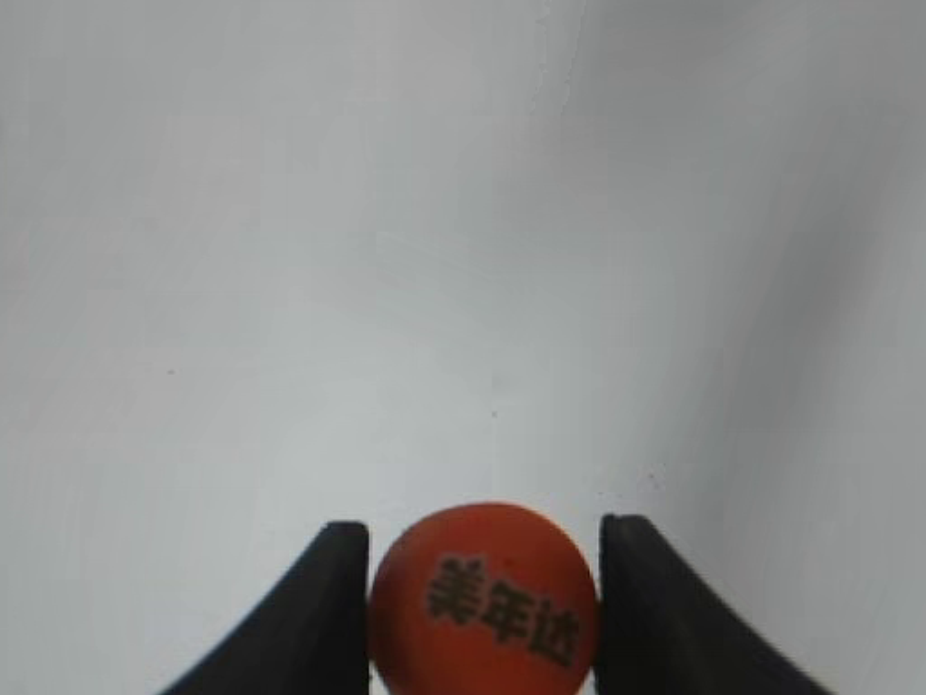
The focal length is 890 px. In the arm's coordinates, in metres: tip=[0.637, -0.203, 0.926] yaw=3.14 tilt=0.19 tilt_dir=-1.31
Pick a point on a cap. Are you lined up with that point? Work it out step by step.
Cap: at (483, 618)
Where the gripper would land: (489, 592)
Offset right in the image ≈ 0.000 m
Offset up in the image ≈ 0.004 m
Image right, in the arm's axes = (cos(yaw), sin(yaw)) = (cos(3.14), sin(3.14)) = (-1.000, 0.002)
Image up, in the arm's axes = (-sin(yaw), cos(yaw)) = (-0.002, -1.000)
Move = offset right × image right + offset up × image up = 0.000 × (-1.000, 0.002) + 0.004 × (-0.002, -1.000) = (0.000, -0.004) m
New position = tip + move = (0.637, -0.203) + (0.000, -0.004) = (0.637, -0.207) m
Distance to move = √(0.000² + (-0.004)²) = 0.004 m
Lined up (within 0.02 m)? 0.004 < 0.02, so yes
